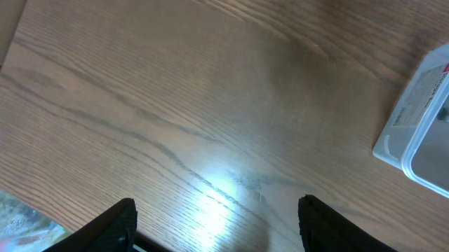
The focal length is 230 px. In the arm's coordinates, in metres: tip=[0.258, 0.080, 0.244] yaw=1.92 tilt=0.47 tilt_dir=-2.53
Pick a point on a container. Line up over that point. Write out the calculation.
Container: pixel (412, 144)
Going straight down, the gripper lands at: (247, 149)
Offset right in the picture ≈ 0.169 m
Offset up in the picture ≈ 0.017 m
Picture right, in the arm's axes = (cos(yaw), sin(yaw)) = (cos(1.92), sin(1.92)) = (-0.342, 0.940)
Picture up, in the arm's axes = (-sin(yaw), cos(yaw)) = (-0.940, -0.342)
Move = offset right × picture right + offset up × picture up = 0.169 × (-0.342, 0.940) + 0.017 × (-0.940, -0.342) = (-0.074, 0.153) m
Goal = tip + move = (0.258, 0.080) + (-0.074, 0.153) = (0.184, 0.233) m
Distance to move = √((-0.074)² + 0.153²) = 0.170 m
Lined up to begin with (within 0.02 m)? 0.170 ≥ 0.02, so no
